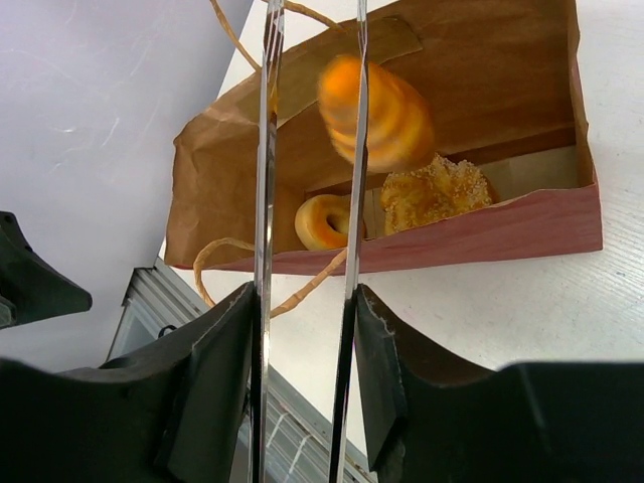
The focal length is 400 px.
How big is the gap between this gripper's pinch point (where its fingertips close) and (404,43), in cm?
21.4

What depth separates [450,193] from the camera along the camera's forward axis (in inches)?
15.86

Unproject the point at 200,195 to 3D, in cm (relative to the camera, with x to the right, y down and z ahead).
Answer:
(-11.2, -4.8, 36.4)

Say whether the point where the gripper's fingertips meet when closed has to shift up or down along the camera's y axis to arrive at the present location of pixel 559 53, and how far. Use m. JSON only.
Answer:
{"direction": "up", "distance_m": 0.145}

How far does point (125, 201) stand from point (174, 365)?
781mm

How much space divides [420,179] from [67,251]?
0.654 metres

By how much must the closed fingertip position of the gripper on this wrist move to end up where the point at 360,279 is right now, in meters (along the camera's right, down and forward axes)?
(0.058, 0.027, 0.386)

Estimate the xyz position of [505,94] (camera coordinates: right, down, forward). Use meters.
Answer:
(0.152, -0.127, 0.323)

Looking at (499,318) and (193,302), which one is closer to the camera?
(499,318)

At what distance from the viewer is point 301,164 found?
43.8 cm

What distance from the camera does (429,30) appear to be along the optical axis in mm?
264

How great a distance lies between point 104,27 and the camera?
608mm

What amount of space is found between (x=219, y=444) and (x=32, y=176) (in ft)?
2.334

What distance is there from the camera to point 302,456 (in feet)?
1.864

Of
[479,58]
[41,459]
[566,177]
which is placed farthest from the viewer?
[566,177]

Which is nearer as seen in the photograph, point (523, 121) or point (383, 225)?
point (523, 121)

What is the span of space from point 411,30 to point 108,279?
0.768 m

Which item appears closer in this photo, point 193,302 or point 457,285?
point 457,285

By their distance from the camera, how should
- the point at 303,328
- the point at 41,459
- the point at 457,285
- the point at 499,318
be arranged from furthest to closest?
1. the point at 303,328
2. the point at 457,285
3. the point at 499,318
4. the point at 41,459

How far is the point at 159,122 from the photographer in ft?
2.420

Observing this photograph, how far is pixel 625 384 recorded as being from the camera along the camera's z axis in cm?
3.3

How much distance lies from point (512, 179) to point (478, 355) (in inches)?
7.82

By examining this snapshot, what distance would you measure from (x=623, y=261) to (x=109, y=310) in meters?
0.891

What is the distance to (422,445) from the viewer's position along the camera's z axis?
60 millimetres

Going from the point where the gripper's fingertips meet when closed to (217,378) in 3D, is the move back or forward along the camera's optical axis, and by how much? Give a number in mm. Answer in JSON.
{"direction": "back", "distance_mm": 59}

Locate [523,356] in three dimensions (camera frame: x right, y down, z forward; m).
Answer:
(0.213, 0.116, 0.413)

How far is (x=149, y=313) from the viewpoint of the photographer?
0.820 meters
